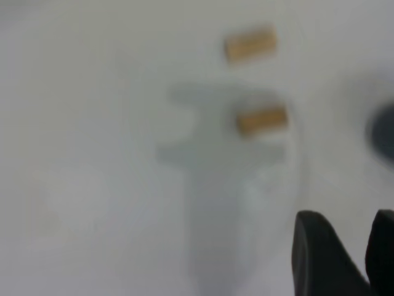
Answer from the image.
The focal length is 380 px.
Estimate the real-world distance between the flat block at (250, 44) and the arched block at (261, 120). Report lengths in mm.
98
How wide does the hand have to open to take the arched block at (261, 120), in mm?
25
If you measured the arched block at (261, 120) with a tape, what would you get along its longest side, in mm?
62
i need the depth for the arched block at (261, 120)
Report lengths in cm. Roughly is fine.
47
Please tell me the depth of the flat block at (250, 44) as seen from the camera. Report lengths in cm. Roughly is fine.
48
